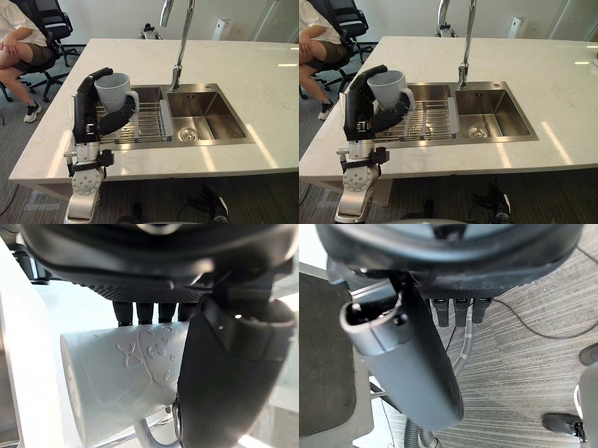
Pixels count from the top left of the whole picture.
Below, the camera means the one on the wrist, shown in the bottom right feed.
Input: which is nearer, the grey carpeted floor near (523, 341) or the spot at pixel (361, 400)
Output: spot at pixel (361, 400)
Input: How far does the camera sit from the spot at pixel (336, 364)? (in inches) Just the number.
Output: 8.0
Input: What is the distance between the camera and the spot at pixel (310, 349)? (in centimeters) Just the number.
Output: 18.2
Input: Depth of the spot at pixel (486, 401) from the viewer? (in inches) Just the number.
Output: 27.7
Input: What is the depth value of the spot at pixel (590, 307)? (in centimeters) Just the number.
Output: 46.9
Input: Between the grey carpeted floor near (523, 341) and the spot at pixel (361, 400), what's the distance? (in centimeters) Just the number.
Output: 59.3
